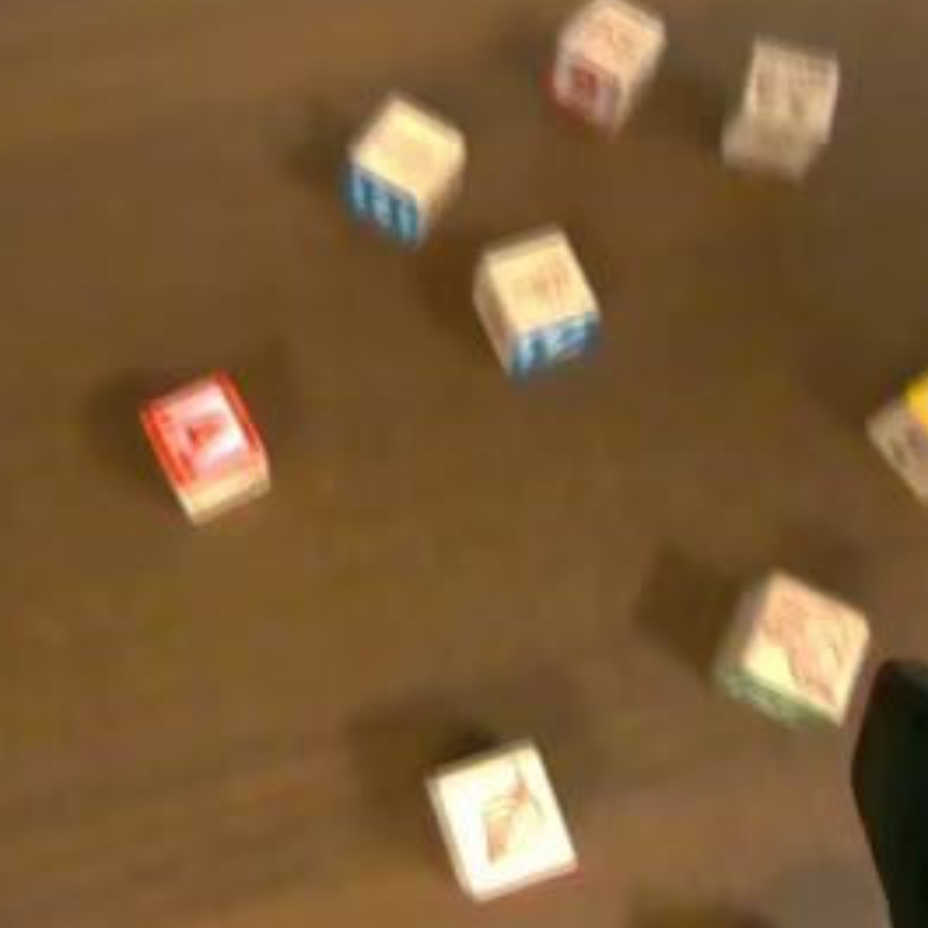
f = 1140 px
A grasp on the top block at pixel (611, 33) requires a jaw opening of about 0.034m.
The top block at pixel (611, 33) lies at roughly 0.417m from the camera.
